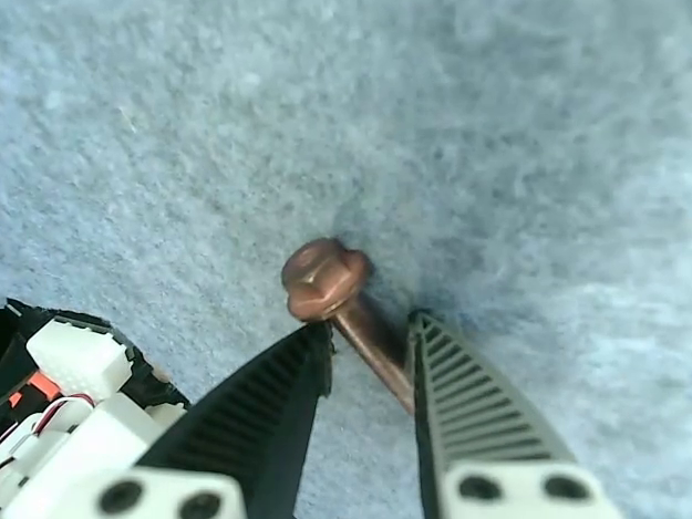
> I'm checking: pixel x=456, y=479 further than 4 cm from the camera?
yep
